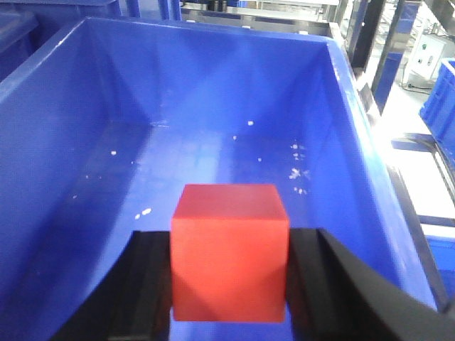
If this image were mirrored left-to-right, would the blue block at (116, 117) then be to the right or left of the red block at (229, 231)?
right
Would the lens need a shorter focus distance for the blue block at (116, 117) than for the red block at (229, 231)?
no
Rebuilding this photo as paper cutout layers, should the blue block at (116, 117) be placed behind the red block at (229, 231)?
yes
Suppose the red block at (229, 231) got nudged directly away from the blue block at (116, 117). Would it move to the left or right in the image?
right
